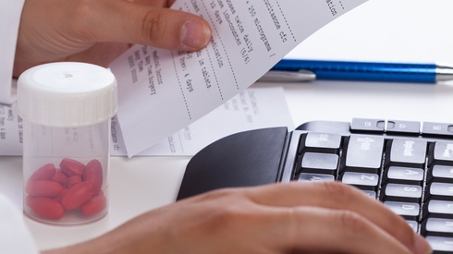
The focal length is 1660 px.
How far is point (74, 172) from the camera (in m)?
0.812
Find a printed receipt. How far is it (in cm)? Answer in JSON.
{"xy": [5, 124], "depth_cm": 89.4}
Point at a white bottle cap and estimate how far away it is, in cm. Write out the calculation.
Position in the image: (67, 94)
Opposite edges: (17, 94), (116, 94)
Span in pixels = 116 - 17 = 99 px
Actual span ≈ 4.7 cm
Distance from the camera = focal length · actual span / span in pixels = 1660 · 4.7 / 99 = 78.8 cm
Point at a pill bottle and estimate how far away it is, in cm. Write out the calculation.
Position in the image: (67, 140)
Opposite edges: (65, 223), (67, 63)
Span in pixels = √((67 - 65)² + (223 - 63)²) = 160 px
Actual span ≈ 7.9 cm
Distance from the camera = focal length · actual span / span in pixels = 1660 · 7.9 / 160 = 82.0 cm
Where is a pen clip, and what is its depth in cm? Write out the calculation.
Position in the image: (287, 76)
Opposite edges: (257, 78), (313, 75)
Span in pixels = √((313 - 257)² + (78 - 75)²) = 56 px
Actual span ≈ 3.2 cm
Distance from the camera = focal length · actual span / span in pixels = 1660 · 3.2 / 56 = 94.9 cm
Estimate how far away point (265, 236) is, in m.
0.709
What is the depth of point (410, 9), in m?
1.036
